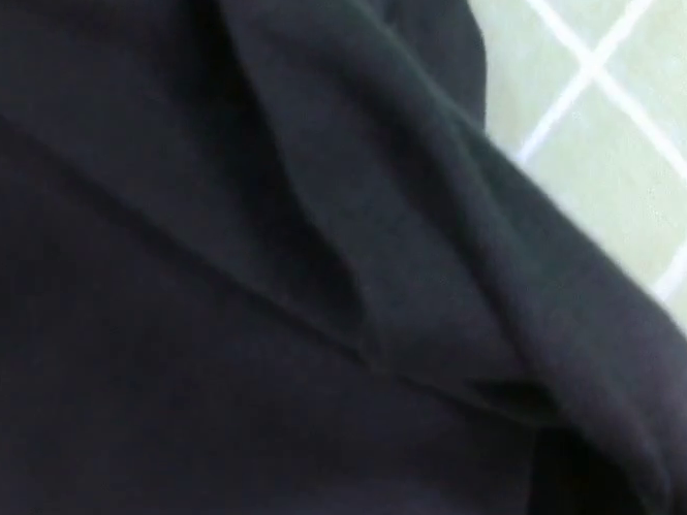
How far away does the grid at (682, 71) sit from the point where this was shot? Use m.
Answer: 0.214 m
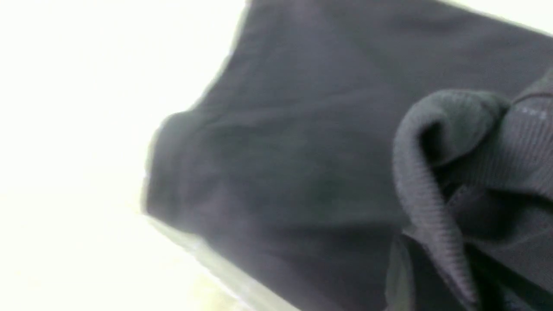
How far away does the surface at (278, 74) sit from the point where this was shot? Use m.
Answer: 0.300 m
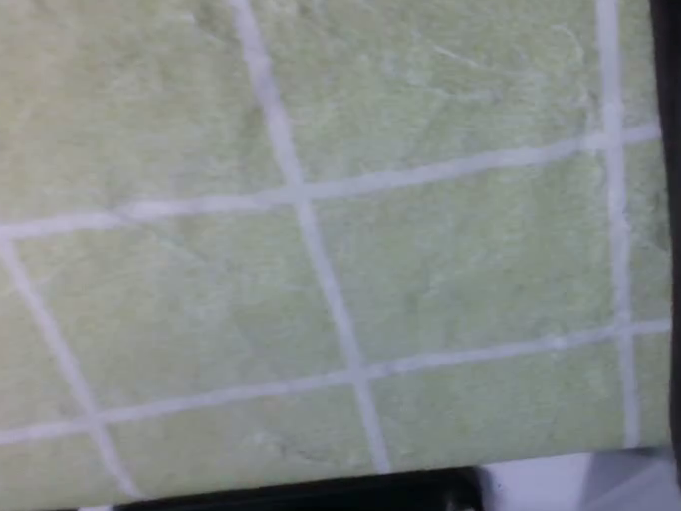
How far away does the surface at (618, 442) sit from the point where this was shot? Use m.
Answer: 0.170 m
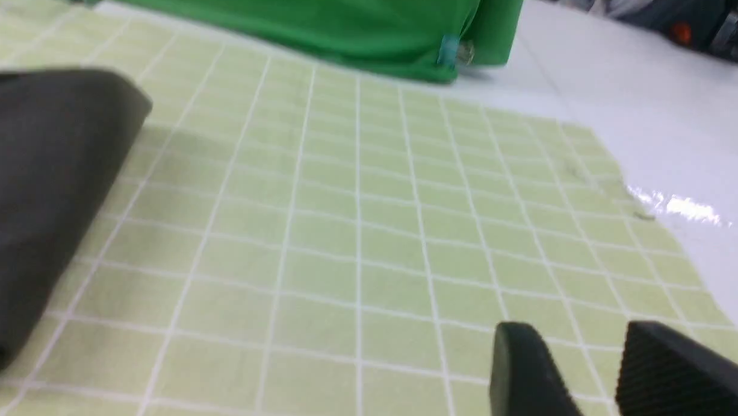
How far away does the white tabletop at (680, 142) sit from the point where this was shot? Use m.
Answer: 0.699 m
